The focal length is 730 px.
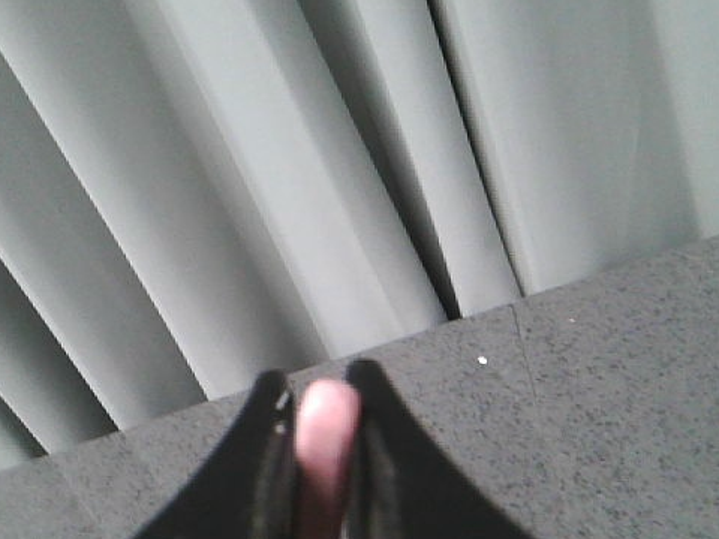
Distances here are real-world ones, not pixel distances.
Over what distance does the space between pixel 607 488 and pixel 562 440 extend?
1.54 inches

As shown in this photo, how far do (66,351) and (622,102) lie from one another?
41.9 centimetres

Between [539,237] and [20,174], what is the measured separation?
34.0 cm

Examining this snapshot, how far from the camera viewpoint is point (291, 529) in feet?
0.320

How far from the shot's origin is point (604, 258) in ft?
1.578

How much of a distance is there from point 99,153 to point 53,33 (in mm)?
76

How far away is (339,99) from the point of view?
439 mm

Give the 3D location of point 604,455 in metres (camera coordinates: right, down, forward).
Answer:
(0.112, 0.085, 0.351)

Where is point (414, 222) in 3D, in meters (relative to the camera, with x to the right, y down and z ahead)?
(0.036, -0.031, 0.486)

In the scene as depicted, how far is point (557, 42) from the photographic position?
41.3 centimetres

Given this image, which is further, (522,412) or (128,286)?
(128,286)

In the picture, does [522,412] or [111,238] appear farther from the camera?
[111,238]

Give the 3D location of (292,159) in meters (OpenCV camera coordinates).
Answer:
(-0.041, -0.068, 0.447)

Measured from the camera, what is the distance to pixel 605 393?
386 millimetres

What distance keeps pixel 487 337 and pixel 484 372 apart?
3.4 centimetres

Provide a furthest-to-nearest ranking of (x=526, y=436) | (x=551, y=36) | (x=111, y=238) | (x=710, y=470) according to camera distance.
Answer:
(x=111, y=238)
(x=551, y=36)
(x=526, y=436)
(x=710, y=470)

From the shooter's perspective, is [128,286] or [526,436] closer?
[526,436]

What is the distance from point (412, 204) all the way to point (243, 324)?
0.158 m

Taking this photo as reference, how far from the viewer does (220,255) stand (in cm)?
51.5

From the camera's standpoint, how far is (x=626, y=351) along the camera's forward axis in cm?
40.6

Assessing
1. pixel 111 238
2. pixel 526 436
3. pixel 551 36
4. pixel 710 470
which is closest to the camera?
pixel 710 470

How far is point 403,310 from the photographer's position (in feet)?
1.642

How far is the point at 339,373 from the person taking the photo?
514 mm
